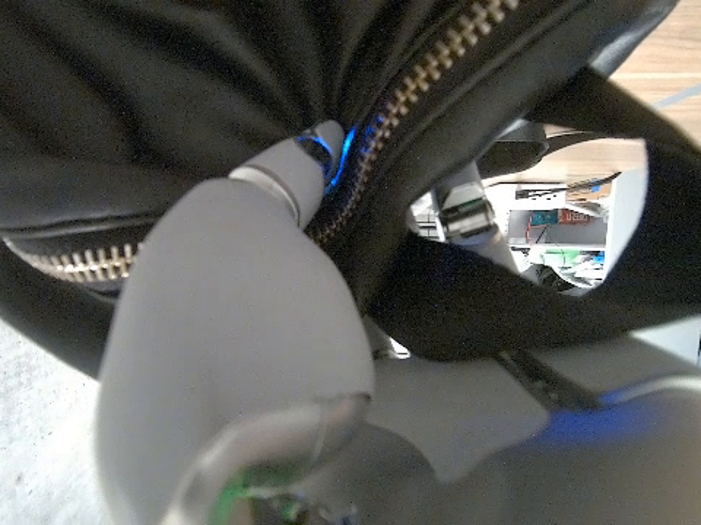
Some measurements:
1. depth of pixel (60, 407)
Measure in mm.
Close to 1043 millimeters.
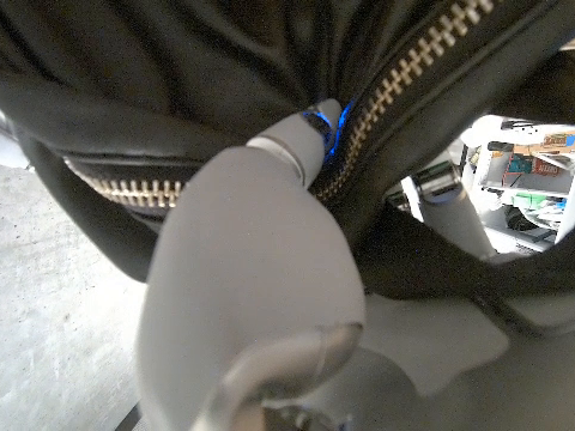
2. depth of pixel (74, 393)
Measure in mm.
Close to 1219 millimeters.
